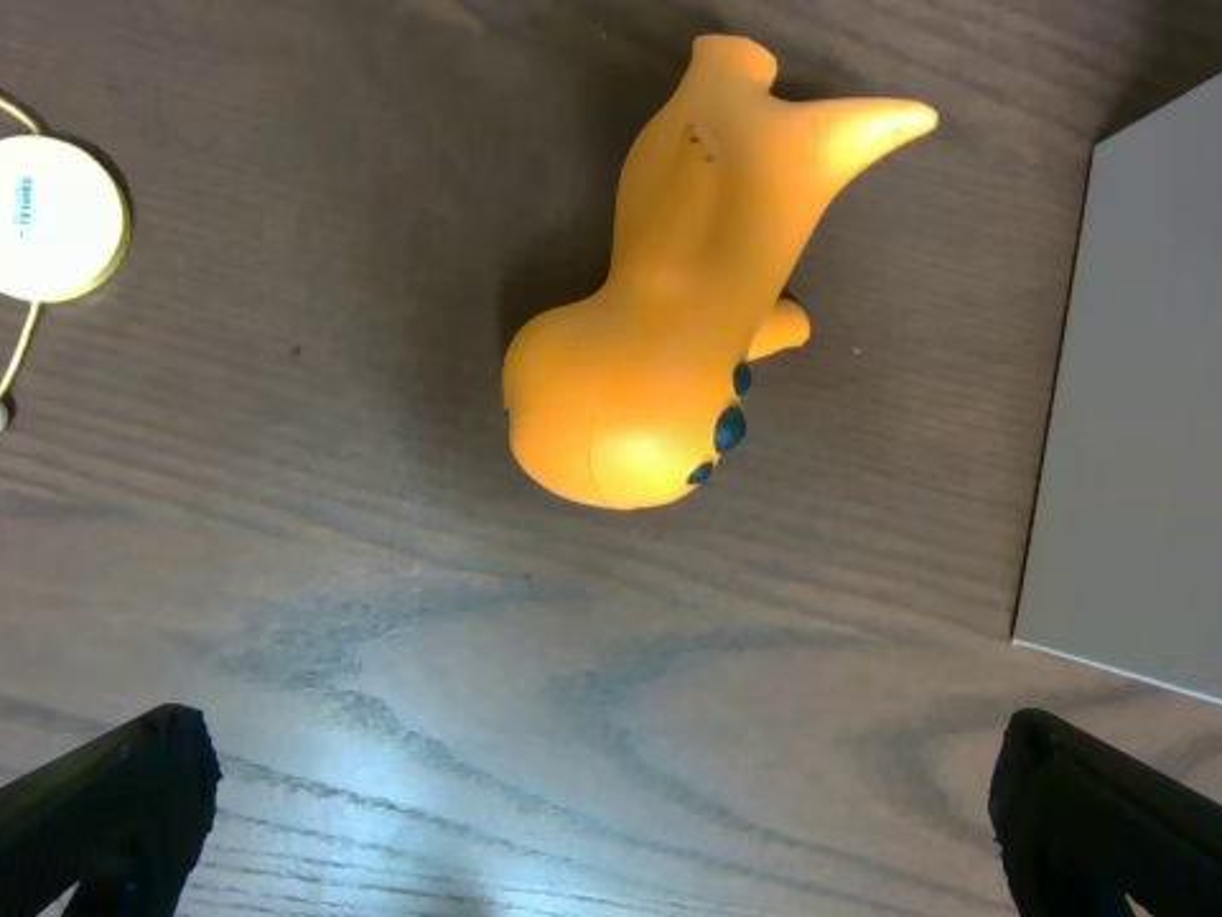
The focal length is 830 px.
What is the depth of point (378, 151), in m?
0.272
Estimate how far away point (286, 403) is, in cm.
26.6
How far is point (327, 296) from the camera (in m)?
0.269
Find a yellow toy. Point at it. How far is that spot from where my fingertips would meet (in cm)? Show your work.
Where the fingertips would meet: pixel (583, 752), depth: about 9.5 cm
Yellow toy: pixel (627, 365), depth: about 21.6 cm
Ahead = object depth - fingertip depth = 21.6 - 9.5 = 12.1 cm
Right of the fingertips: about 1.0 cm
Down from the fingertips: about -5.8 cm
Distance = sqrt(ahead^2 + right^2 + down^2) = sqrt(12.1^2 + 1.0^2 + (-5.8)^2) = 13.5 cm
